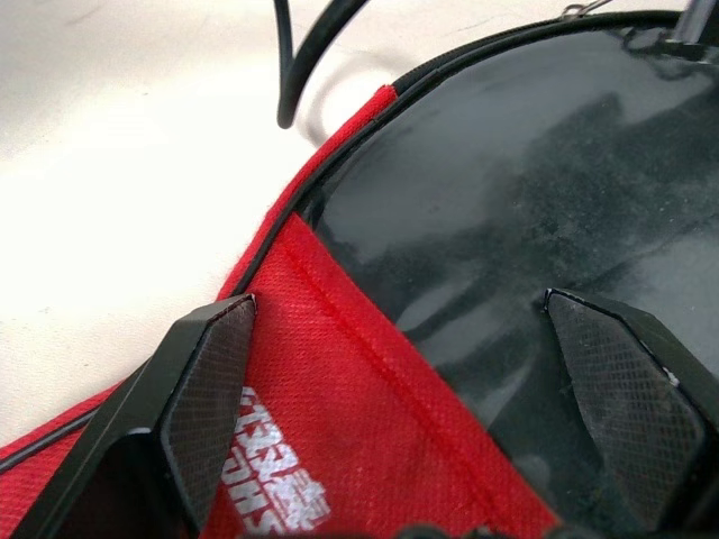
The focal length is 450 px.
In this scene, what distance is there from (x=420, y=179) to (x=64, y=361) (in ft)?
0.331

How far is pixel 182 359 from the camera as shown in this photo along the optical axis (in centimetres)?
7.0

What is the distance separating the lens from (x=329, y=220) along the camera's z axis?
11.5cm

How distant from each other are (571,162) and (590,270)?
3.1cm

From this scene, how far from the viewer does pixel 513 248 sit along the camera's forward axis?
109mm

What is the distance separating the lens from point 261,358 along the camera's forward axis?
10.0cm

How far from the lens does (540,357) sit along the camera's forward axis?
98mm

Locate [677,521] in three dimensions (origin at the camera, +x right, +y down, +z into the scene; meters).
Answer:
(0.047, 0.036, 0.063)

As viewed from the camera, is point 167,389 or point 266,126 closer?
point 167,389

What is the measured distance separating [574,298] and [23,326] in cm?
13.3

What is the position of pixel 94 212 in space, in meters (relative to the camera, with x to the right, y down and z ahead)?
(-0.076, -0.017, 0.129)

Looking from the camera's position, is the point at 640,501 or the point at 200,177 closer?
the point at 640,501

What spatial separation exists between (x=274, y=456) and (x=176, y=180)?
0.285 ft

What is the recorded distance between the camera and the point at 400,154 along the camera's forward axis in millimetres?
119

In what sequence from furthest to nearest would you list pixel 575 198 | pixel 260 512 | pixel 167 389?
pixel 575 198 > pixel 260 512 > pixel 167 389

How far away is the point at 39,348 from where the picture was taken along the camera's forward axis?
0.111m

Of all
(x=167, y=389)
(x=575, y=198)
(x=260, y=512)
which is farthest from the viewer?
(x=575, y=198)

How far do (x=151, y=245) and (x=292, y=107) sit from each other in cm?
5.5

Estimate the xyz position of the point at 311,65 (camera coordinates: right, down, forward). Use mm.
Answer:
(-10, -47, 101)

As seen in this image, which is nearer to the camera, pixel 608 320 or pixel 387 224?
pixel 608 320

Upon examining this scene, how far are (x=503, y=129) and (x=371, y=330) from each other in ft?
0.220

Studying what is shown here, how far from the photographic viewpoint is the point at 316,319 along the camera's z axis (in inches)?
4.12

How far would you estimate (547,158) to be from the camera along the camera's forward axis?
0.385 ft
